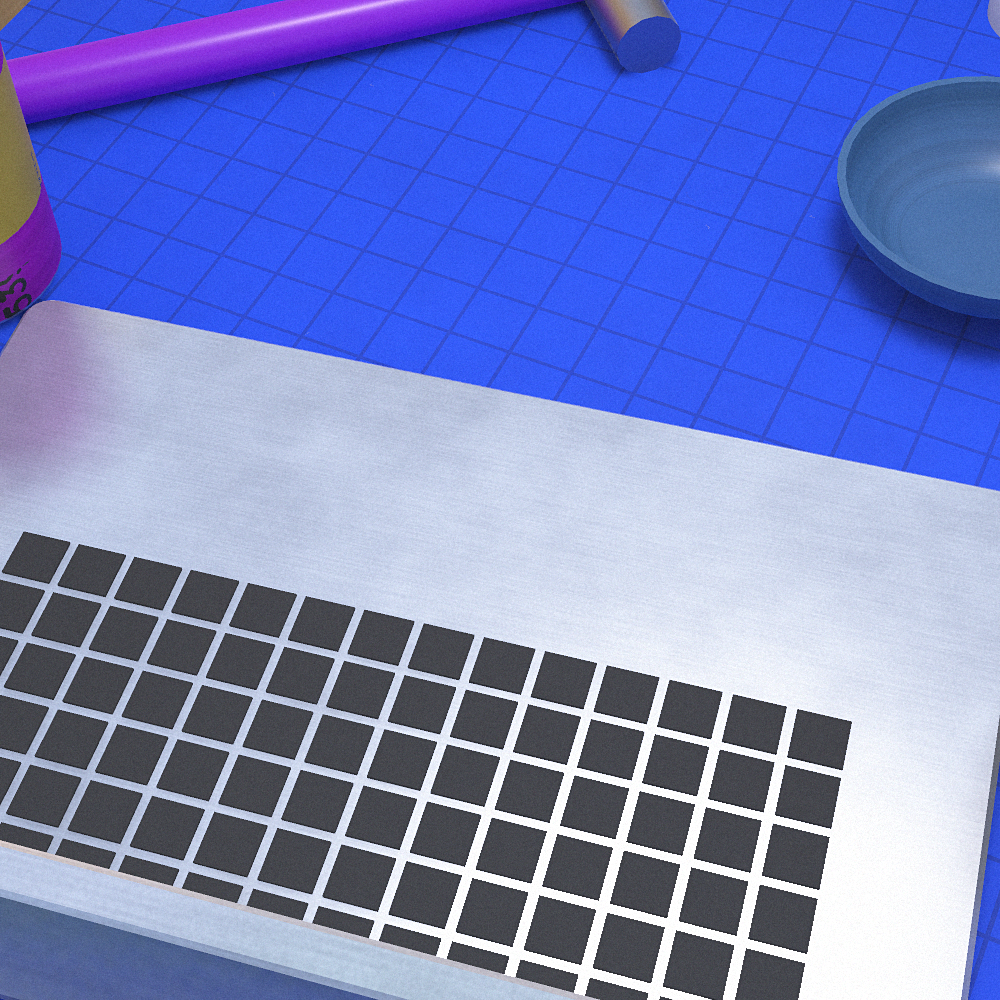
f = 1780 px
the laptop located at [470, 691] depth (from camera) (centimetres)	52.2
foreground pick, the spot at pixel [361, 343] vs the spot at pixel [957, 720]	spot at pixel [957, 720]
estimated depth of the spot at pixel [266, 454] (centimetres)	58.0
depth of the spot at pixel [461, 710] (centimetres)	51.9
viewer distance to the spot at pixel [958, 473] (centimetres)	58.3
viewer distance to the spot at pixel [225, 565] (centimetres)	55.3
